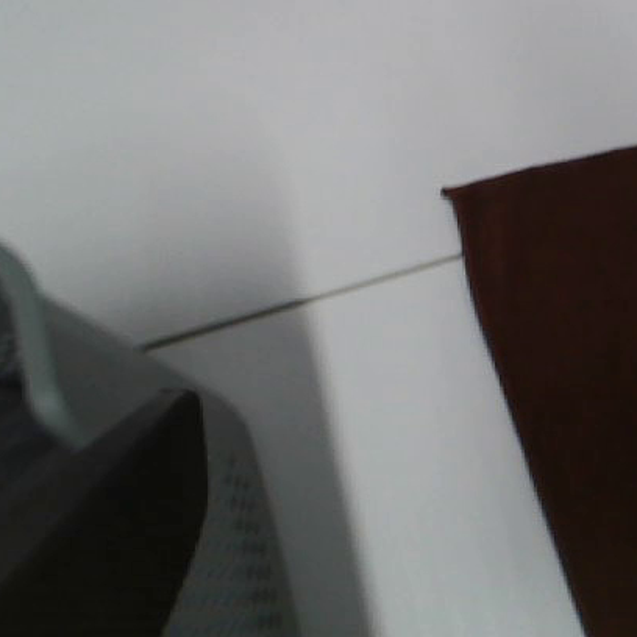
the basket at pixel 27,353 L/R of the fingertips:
left
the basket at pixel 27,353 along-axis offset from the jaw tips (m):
0.101
